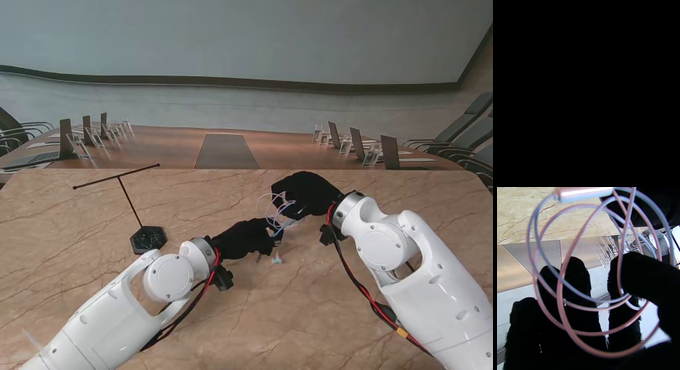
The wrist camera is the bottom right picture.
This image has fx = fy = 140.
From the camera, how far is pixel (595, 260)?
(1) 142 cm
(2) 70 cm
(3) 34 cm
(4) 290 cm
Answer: (2) 70 cm
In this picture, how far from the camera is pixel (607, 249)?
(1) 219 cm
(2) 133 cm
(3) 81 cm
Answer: (3) 81 cm
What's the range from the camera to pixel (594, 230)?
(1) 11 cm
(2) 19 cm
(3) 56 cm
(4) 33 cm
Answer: (3) 56 cm
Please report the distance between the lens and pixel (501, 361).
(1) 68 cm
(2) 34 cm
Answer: (2) 34 cm
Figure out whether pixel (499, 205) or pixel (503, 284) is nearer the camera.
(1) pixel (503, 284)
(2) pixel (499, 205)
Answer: (2) pixel (499, 205)
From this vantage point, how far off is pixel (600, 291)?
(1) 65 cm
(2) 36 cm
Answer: (1) 65 cm
